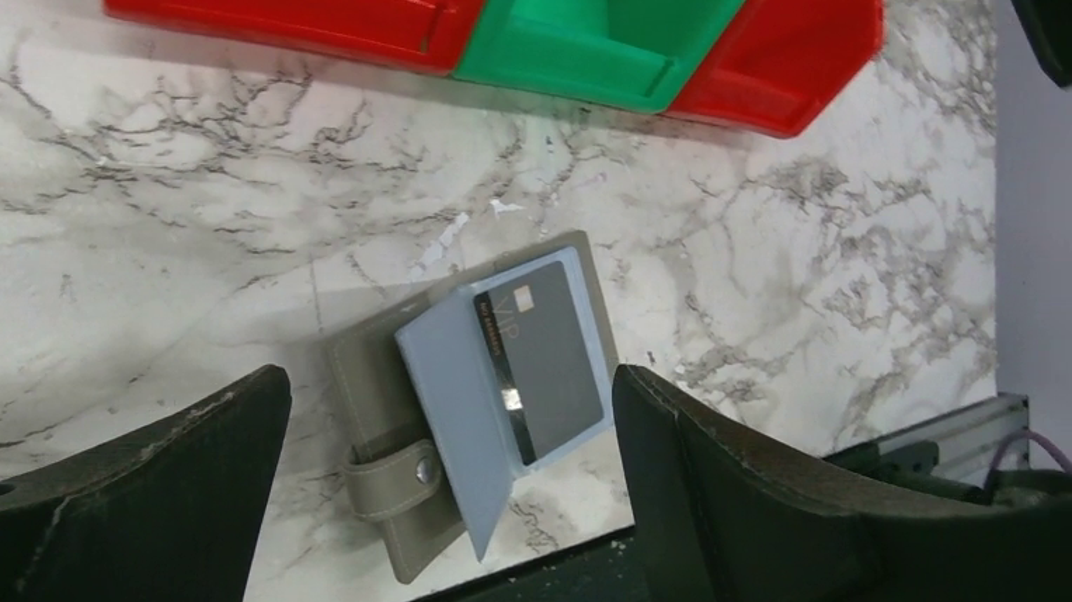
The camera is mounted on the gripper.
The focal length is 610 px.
Q1. Which horizontal direction does the green bin at (570, 35) take toward the grey folding card holder at (396, 480) in this image, right or left?
A1. Left

Q2. Hey, how would you shift the grey folding card holder at (396, 480) so it ends up where the black credit card at (524, 308) is? Use the camera's left/right, up/down and forward/back. A rough figure will do.
A2. 5 cm right, 6 cm up and 6 cm forward

Q3. Looking at the picture, is the green bin at (570, 35) down or up from the black credit card at (524, 308)? Just say which.
A3. Up

